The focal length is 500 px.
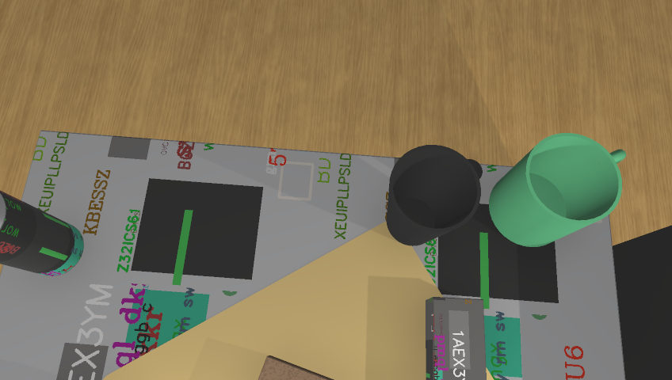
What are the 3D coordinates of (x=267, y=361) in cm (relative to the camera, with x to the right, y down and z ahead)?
(-5.9, 14.9, 42.9)

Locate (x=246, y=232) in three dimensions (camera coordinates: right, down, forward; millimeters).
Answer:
(-90, 43, 497)

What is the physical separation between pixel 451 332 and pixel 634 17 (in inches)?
50.25

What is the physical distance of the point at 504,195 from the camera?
468 millimetres

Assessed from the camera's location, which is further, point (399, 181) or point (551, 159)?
point (551, 159)

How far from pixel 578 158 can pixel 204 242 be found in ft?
1.20

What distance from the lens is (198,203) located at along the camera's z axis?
505 mm

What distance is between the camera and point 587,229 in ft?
1.66

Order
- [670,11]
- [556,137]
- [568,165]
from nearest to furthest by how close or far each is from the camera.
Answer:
[556,137] < [568,165] < [670,11]

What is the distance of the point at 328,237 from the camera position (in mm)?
498

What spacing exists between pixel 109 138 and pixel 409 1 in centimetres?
101.9

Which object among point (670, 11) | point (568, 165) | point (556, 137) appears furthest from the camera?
point (670, 11)

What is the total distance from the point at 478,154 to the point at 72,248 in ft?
3.12

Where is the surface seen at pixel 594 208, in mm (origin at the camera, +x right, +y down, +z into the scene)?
(233, 17, 446)

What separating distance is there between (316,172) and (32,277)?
0.29 m

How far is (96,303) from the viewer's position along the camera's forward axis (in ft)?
1.55

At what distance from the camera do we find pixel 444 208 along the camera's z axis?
0.47 meters

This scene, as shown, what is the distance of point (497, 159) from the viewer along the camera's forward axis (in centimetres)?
119.4

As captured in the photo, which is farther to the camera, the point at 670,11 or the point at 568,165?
the point at 670,11

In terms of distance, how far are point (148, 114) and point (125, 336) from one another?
852 millimetres

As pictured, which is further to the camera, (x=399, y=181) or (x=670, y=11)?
(x=670, y=11)

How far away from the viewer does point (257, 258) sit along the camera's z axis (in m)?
0.49

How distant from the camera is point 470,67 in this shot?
1.27m
